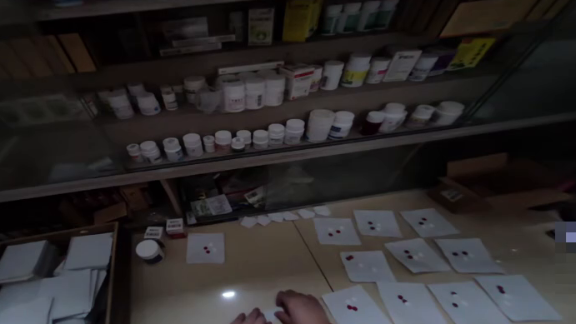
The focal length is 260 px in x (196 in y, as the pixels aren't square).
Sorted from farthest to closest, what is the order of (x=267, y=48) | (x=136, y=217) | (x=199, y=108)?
(x=136, y=217) → (x=267, y=48) → (x=199, y=108)

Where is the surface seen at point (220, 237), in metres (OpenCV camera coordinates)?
(-0.181, 0.272, 0.706)

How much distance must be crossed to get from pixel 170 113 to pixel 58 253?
22.00 inches

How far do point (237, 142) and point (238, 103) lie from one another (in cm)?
10.6

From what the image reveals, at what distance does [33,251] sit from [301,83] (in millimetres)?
790

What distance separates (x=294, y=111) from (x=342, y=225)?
1.479 feet

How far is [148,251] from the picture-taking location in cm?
56.7

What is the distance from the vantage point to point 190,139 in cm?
50.6

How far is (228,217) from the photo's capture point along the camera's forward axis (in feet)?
2.513

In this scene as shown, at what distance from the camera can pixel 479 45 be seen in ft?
2.084

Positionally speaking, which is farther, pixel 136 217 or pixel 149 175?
pixel 136 217

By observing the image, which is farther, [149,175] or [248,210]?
[248,210]

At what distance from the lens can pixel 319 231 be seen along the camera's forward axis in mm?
778

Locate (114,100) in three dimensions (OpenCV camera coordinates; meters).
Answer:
(-0.312, -0.152, 0.415)

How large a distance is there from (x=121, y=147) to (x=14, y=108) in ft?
0.695

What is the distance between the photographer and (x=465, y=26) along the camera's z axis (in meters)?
0.562

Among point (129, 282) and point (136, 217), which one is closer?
point (129, 282)

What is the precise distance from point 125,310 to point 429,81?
3.060 feet

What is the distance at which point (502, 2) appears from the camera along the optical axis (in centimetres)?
54.3

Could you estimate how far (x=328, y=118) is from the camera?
0.586 m

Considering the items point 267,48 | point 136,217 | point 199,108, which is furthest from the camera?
point 136,217

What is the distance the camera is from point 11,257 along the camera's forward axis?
0.482m

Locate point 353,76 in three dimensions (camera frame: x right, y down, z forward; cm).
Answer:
(12.6, -23.5, 58.9)
